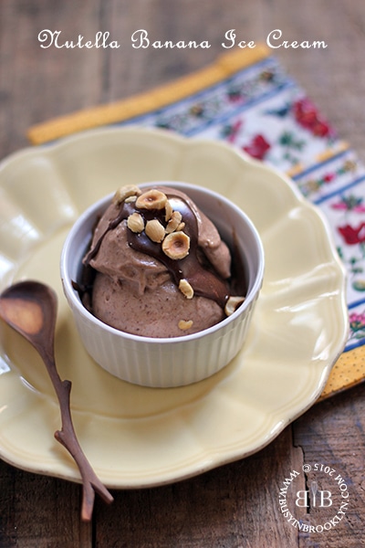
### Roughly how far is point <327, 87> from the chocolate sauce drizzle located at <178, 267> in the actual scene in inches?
9

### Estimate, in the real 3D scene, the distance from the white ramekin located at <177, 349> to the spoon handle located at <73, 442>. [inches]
2

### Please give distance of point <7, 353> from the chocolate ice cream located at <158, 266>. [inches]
3

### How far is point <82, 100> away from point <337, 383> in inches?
10

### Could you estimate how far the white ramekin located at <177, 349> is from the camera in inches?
15

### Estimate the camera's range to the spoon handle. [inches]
15

